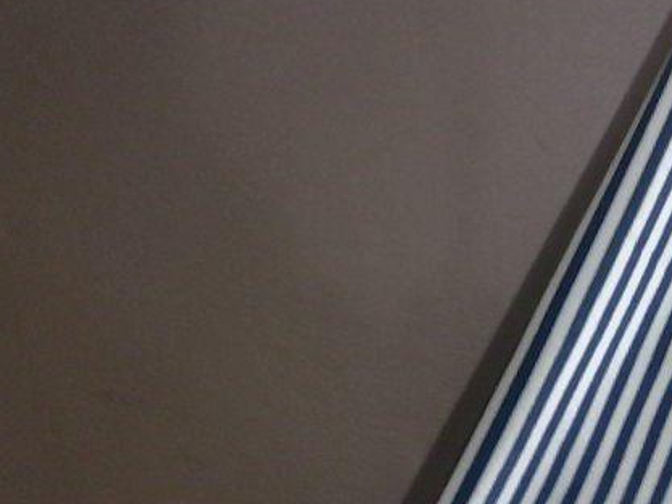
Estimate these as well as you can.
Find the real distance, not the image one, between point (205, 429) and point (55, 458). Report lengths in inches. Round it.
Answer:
About 1 in
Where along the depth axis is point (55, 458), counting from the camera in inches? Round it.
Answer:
About 6 in
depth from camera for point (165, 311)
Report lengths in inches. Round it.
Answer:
About 6 in
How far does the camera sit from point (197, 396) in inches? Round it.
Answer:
About 6 in
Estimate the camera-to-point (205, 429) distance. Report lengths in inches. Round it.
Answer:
About 6 in
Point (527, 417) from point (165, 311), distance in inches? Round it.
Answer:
About 3 in
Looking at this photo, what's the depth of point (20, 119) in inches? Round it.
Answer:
About 6 in
